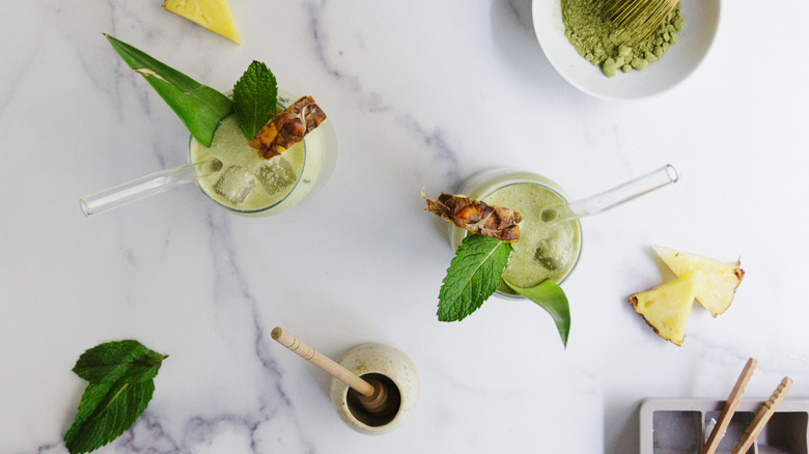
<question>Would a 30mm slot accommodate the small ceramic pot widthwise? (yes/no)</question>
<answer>No</answer>
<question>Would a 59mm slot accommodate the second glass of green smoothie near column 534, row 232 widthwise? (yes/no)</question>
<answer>No</answer>
